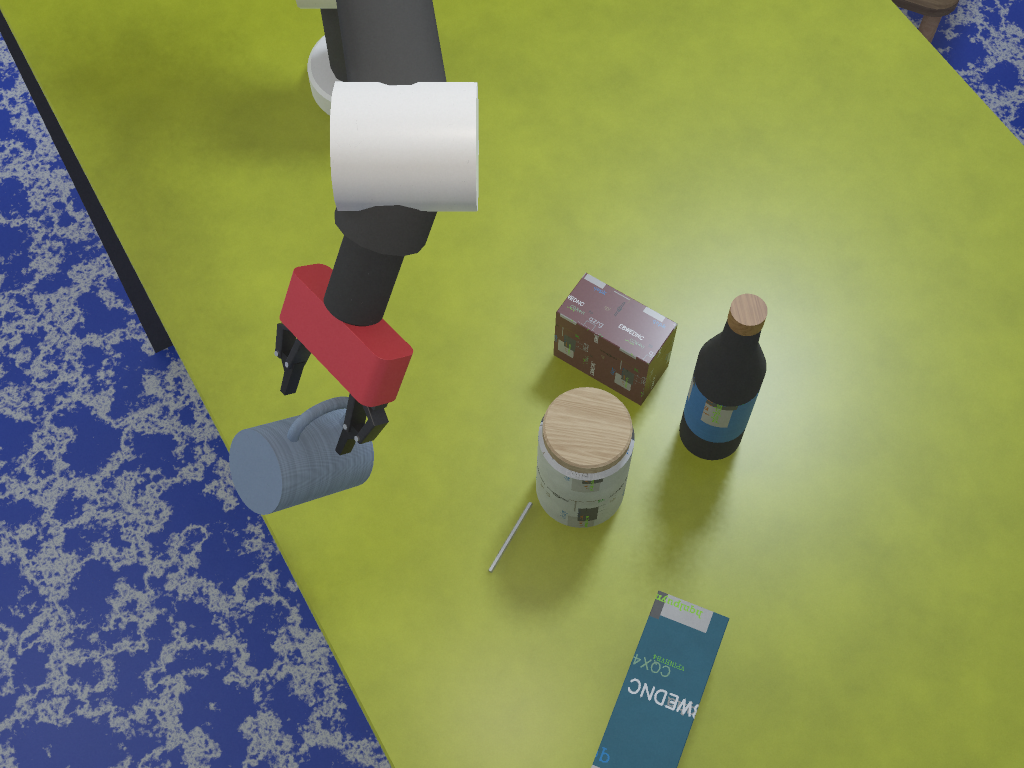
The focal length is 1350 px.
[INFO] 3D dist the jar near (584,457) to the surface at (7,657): 4.5 feet.
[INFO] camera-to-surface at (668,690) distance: 3.7 feet.
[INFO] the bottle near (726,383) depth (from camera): 3.8 feet.
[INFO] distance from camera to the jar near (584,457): 3.7 feet.
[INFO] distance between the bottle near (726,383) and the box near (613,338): 0.4 feet.
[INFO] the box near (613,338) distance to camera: 4.1 feet.
